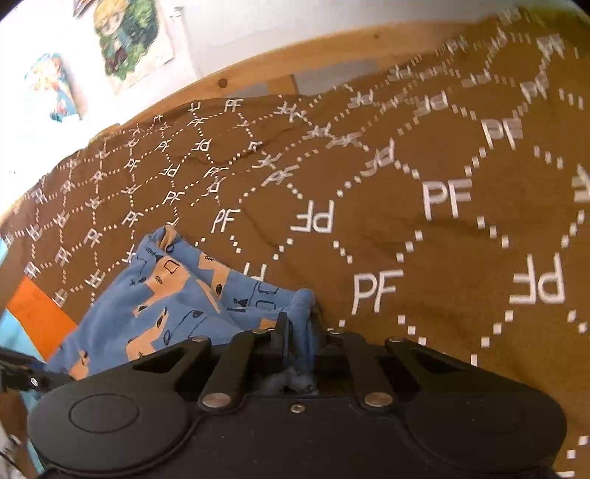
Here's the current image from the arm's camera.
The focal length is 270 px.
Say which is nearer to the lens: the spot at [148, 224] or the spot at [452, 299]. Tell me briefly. The nearer one is the spot at [452, 299].
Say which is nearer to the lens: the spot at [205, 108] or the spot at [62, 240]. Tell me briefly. The nearer one is the spot at [62, 240].
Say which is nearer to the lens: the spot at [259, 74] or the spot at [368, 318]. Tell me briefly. The nearer one is the spot at [368, 318].
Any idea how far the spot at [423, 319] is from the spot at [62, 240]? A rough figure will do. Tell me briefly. That's roughly 49 cm.
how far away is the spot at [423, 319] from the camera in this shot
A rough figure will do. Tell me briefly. I'd say 13 cm.
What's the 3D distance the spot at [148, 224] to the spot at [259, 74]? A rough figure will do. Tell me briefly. About 31 cm.
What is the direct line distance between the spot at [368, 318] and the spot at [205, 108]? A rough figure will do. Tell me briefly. Around 48 cm.
